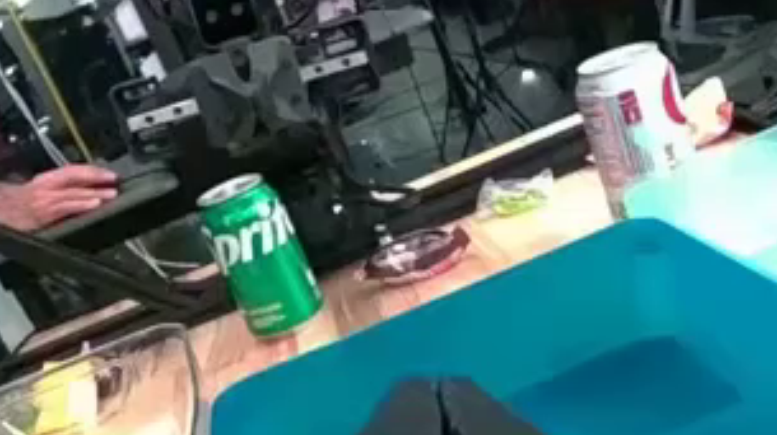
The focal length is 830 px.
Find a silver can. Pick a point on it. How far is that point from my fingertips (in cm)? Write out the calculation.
Where the fingertips would meet: pixel (445, 410), depth ≈ 10.9 cm
Silver can: pixel (630, 95), depth ≈ 53.3 cm
Forward = object depth - fingertip depth = 53.3 - 10.9 = 42.4 cm
Right of the fingertips ≈ 16.1 cm
Down from the fingertips ≈ -13.1 cm
Total distance = sqrt(forward^2 + right^2 + down^2) = sqrt(42.4^2 + 16.1^2 + (-13.1)^2) = 47.2 cm
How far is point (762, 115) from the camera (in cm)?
65.3
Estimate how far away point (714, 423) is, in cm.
27.8
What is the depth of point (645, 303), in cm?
45.6
